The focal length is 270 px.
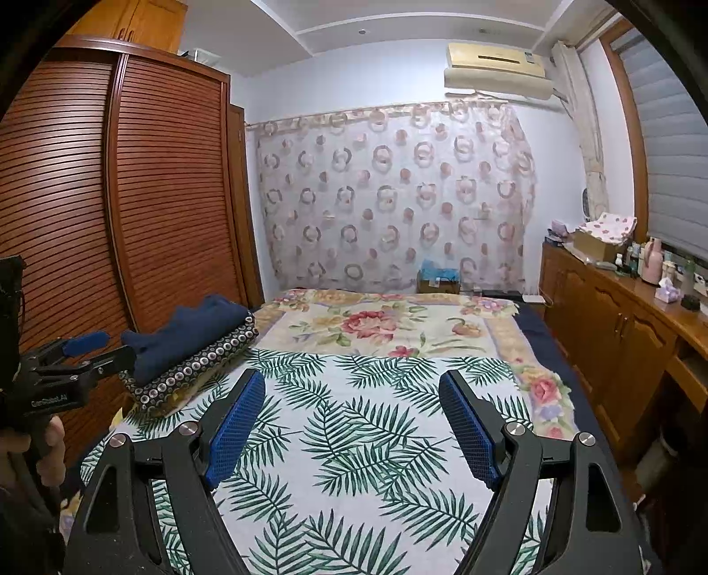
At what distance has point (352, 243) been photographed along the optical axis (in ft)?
6.966

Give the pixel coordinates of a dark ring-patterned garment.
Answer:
[199, 367]

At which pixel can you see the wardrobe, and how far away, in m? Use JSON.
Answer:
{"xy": [168, 199], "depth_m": 0.856}

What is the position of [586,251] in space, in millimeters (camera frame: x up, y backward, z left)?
(297, -1184, -1400)

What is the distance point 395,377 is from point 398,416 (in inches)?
3.19

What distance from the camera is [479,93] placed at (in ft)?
4.803

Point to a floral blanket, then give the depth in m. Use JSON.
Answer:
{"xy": [376, 323], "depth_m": 1.190}

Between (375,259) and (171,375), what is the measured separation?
1.883 meters

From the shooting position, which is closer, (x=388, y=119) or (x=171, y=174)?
(x=171, y=174)

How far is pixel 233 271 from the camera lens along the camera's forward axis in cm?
132.5

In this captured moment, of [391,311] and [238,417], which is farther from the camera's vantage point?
[391,311]

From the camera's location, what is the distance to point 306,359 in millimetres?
439

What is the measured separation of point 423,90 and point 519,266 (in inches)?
60.58

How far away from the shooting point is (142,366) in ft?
1.021

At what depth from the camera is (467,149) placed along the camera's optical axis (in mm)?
1665

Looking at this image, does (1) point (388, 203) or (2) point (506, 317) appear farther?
(1) point (388, 203)

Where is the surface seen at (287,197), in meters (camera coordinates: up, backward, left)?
(0.843, -2.106, 0.546)

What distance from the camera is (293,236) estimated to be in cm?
221.3

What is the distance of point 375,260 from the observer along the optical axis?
2122 millimetres

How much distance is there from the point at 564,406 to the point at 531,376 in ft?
0.553
